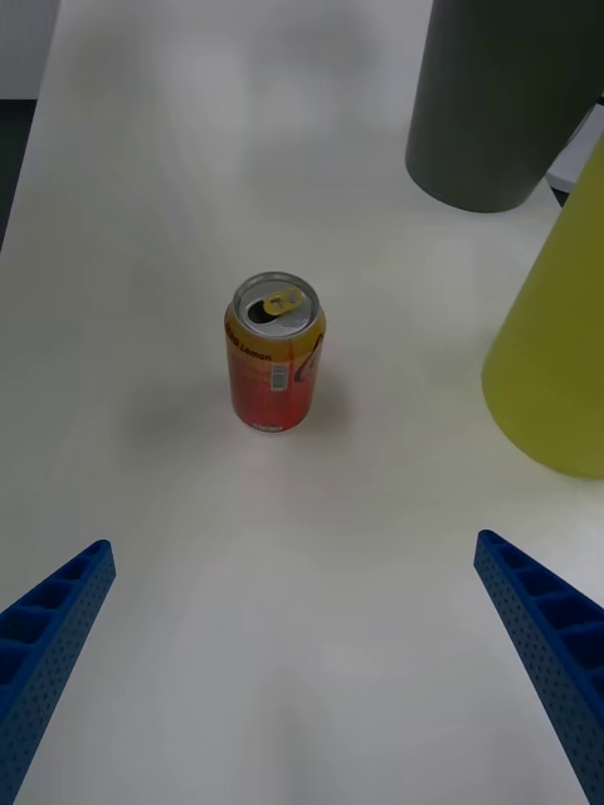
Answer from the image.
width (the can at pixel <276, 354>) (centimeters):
6.0
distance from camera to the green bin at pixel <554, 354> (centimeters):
33.4
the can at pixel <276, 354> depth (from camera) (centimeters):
30.1
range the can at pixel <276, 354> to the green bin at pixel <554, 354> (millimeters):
190
